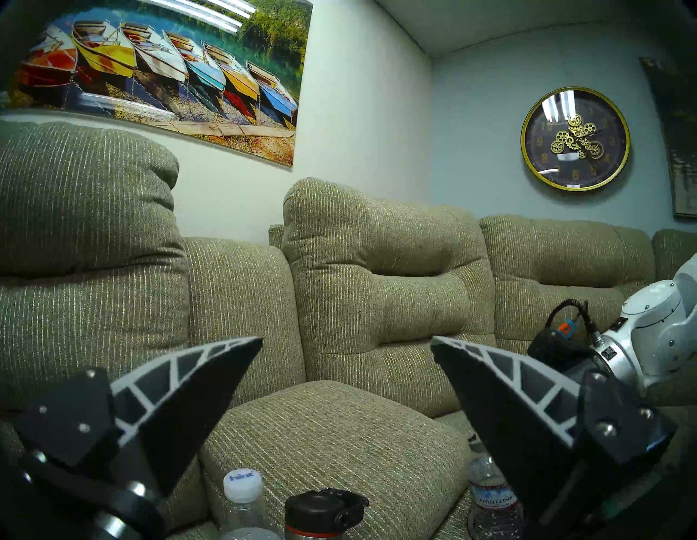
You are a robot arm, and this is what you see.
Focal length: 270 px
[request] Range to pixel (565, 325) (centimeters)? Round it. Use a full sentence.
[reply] Pixel (565, 325) is at a depth of 25 cm.
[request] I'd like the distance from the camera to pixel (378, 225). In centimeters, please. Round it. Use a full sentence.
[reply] Pixel (378, 225) sits 74 cm from the camera.
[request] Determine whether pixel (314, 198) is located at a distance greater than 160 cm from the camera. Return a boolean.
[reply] False
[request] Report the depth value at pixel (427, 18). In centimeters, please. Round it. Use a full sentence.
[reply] The estimated depth of pixel (427, 18) from the camera is 140 cm.
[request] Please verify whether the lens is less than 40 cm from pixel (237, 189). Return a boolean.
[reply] False
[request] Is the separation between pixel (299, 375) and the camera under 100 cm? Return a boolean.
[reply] True
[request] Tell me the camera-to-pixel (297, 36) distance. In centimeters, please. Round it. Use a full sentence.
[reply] The camera is separated from pixel (297, 36) by 97 cm.
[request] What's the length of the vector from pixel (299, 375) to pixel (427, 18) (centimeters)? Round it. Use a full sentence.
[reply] The 3D distance between pixel (299, 375) and pixel (427, 18) comes to 210 cm.
